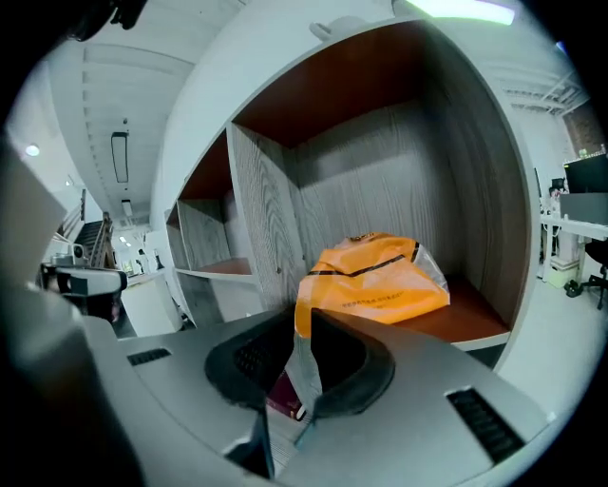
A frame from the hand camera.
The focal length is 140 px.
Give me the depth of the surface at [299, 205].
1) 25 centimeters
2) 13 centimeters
1) 25 centimeters

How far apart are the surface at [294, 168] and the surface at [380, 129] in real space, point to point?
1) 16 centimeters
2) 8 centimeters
1) 16 centimeters

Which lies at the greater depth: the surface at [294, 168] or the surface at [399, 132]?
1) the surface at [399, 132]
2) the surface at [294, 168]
2) the surface at [294, 168]

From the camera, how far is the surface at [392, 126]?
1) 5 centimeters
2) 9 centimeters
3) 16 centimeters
3) 16 centimeters

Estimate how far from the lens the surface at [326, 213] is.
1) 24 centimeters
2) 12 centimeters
1) 24 centimeters

